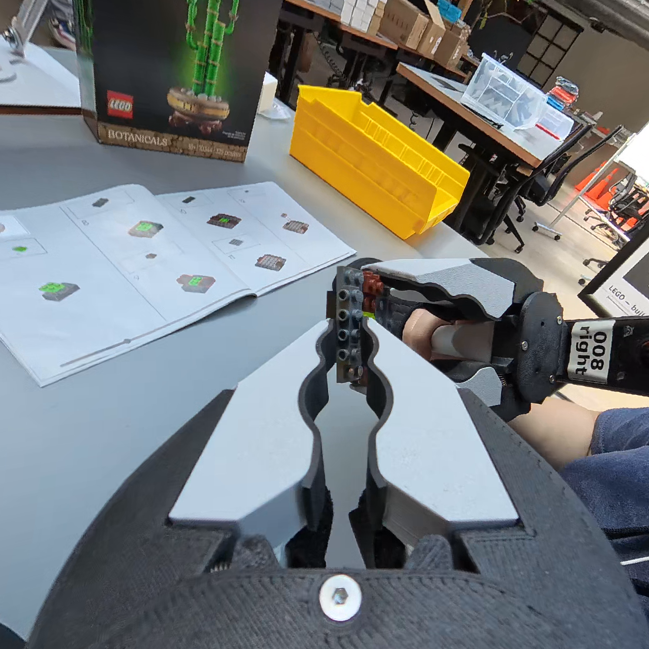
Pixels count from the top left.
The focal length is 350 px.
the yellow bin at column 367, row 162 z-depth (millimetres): 587
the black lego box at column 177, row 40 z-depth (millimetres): 425
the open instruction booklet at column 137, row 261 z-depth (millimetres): 347
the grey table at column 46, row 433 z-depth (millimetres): 226
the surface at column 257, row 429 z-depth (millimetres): 83
